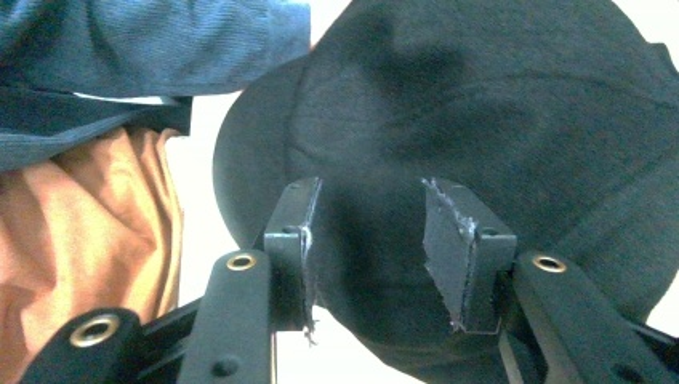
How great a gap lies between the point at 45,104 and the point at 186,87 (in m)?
0.17

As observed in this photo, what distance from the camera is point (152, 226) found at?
36.5 cm

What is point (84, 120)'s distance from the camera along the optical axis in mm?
386

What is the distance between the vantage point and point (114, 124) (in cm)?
37.9

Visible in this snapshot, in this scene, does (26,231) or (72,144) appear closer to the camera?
(26,231)

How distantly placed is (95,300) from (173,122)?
0.742 feet

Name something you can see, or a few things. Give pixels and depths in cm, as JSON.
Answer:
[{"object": "blue sleeve", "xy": [144, 40], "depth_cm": 32.0}]

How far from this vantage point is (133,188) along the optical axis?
36.9 cm

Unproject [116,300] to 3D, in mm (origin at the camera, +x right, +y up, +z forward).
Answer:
(-214, -103, 333)

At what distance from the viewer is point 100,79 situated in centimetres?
33.6

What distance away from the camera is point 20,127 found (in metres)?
0.35

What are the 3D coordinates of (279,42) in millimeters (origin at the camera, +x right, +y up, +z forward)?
(-60, 153, 352)

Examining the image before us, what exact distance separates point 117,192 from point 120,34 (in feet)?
0.52

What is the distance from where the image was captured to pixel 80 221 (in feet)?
1.07

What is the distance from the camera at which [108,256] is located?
33.0 centimetres

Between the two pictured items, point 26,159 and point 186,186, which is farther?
point 186,186

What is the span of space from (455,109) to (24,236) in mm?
376

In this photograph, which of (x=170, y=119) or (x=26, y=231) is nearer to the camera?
(x=26, y=231)
